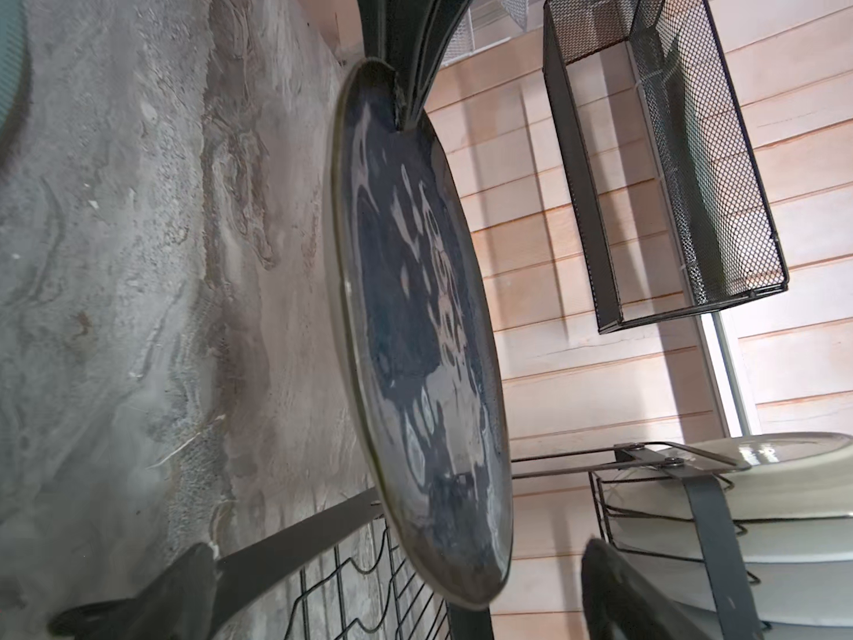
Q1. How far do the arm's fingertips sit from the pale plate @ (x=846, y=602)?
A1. 10 in

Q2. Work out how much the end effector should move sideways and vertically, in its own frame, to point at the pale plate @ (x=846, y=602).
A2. right by 9 in / down by 4 in

